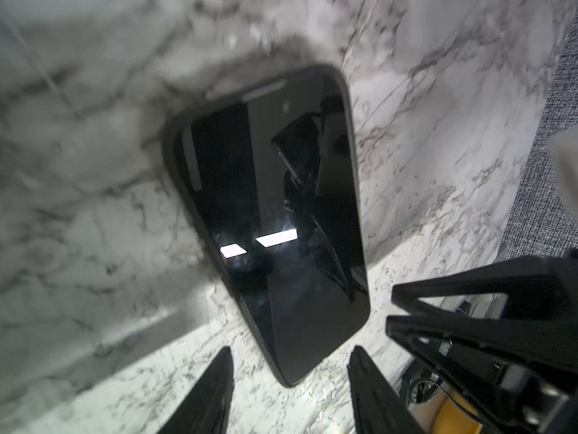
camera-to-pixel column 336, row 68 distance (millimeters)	112
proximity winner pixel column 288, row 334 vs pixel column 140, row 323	pixel column 140, row 323
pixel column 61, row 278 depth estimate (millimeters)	71
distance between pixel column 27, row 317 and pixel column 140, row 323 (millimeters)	30
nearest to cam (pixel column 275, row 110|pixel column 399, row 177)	pixel column 275, row 110
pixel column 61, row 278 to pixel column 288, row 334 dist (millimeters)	100
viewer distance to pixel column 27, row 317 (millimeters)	68
